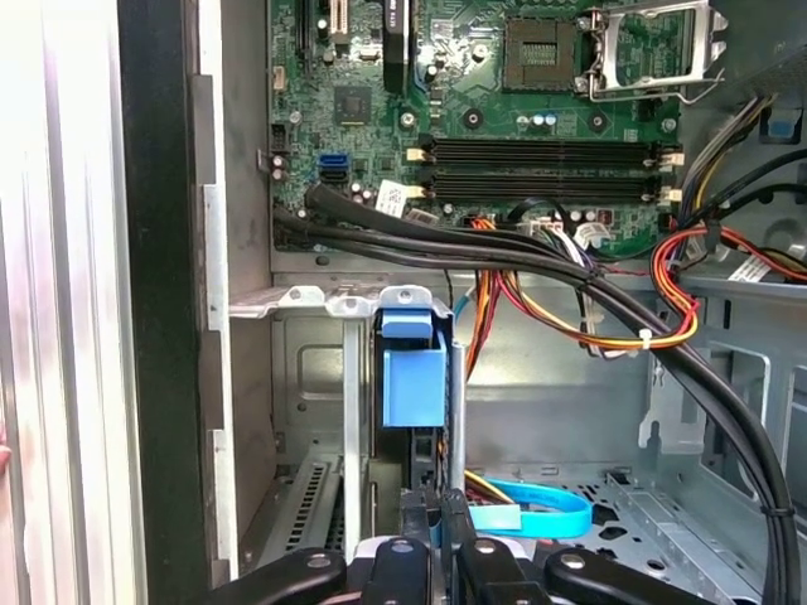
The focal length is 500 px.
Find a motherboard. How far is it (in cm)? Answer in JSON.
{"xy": [449, 103], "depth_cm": 29.4}
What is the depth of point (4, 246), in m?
0.314
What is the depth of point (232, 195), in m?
0.238
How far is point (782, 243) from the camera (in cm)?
31.6
